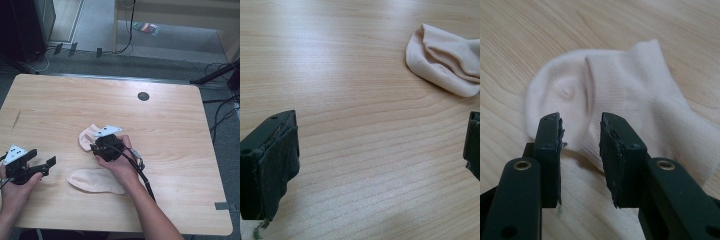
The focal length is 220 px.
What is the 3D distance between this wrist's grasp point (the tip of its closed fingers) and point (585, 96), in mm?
43

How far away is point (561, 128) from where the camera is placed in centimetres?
9.3

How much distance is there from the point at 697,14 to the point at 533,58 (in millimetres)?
149

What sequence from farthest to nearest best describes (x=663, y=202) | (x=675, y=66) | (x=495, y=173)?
(x=675, y=66) → (x=495, y=173) → (x=663, y=202)

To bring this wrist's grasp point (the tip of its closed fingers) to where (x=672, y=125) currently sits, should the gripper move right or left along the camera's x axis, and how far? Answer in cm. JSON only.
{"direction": "right", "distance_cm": 4.7}

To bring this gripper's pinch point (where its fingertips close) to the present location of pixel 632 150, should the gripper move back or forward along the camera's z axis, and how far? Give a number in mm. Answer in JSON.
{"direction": "back", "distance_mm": 39}

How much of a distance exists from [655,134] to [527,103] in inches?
2.96

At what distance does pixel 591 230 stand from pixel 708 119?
0.330ft

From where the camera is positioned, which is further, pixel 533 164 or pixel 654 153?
pixel 654 153

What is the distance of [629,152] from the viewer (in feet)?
0.24

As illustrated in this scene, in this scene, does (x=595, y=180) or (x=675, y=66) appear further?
(x=675, y=66)

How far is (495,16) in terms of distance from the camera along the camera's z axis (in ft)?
0.60

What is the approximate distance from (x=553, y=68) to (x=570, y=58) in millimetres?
16

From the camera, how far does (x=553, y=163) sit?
0.243ft

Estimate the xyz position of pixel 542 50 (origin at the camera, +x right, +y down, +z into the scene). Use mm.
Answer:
(-46, -55, 168)

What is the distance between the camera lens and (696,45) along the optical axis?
0.610 ft

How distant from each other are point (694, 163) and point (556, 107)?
0.268 ft

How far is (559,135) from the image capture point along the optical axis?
8.7cm

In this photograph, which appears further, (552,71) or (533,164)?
(552,71)

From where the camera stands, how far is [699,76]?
169 millimetres

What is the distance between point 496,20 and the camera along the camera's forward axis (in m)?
0.18

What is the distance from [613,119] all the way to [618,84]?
4.7cm

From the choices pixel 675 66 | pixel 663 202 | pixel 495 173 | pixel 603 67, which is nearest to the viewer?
pixel 663 202

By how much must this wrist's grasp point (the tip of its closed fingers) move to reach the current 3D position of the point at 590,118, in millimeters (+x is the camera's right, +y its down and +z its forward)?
(4, -7, 19)

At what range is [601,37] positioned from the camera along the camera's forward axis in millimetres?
181

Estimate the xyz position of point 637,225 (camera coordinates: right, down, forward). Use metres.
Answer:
(0.018, 0.053, 0.114)

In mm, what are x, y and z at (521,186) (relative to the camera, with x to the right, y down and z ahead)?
(-22, 19, 59)
